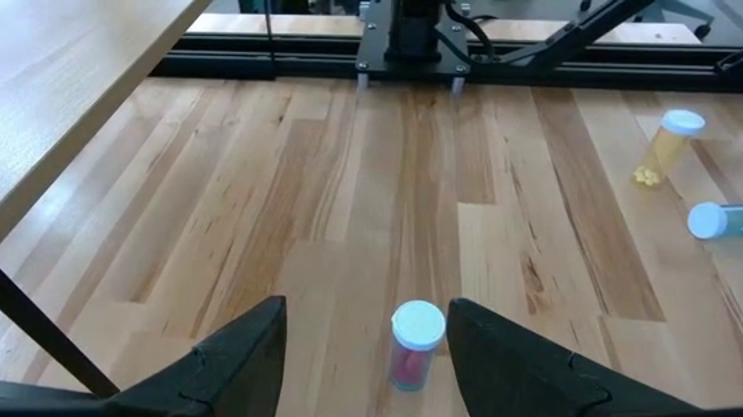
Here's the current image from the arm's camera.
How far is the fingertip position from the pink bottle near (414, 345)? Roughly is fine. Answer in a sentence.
The straight-line distance between the gripper tips and the pink bottle near (414, 345) is 11 centimeters.
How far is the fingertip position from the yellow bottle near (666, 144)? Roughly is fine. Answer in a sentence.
The straight-line distance between the gripper tips and the yellow bottle near (666, 144) is 35 centimeters.
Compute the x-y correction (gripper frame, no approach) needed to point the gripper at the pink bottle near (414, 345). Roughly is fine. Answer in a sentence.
The in-plane displacement from the gripper axis to the pink bottle near (414, 345) amounts to 3 centimeters right and 7 centimeters down.
